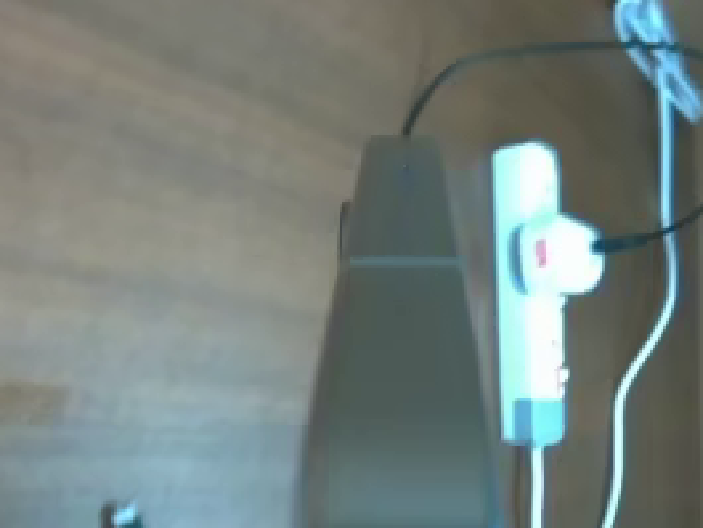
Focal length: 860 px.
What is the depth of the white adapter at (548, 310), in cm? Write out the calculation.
Real size ≈ 20.4 cm
Edges: (544, 144), (552, 443)
Size in pixels = √((552 - 544)² + (443 - 144)²) = 299 px
Depth = focal length · real size / size in pixels = 860 · 20.4 / 299 = 58.7 cm
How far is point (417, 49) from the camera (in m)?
0.520
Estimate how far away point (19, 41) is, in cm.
31.4
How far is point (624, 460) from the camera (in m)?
0.746
